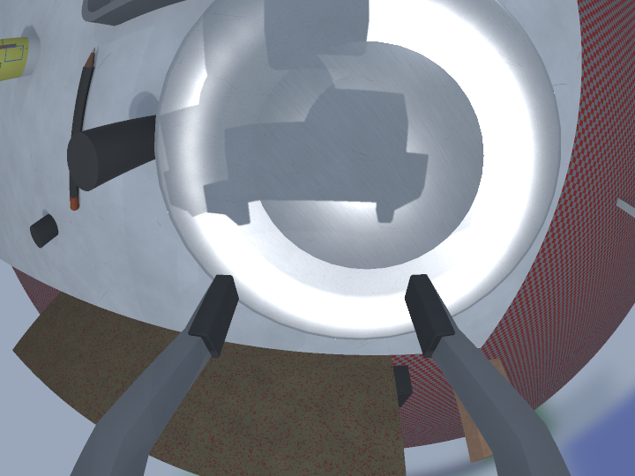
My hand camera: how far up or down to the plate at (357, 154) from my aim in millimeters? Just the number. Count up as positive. 44
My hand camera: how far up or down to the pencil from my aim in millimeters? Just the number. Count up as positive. 91
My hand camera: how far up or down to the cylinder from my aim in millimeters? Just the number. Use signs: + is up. 63
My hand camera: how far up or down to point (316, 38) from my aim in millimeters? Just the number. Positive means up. 105
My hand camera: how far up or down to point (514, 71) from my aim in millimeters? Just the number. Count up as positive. 104
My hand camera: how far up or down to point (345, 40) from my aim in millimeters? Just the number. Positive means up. 104
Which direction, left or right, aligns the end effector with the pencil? left
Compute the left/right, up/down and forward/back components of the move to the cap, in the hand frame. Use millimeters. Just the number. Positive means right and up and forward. (-295, 1, 52)
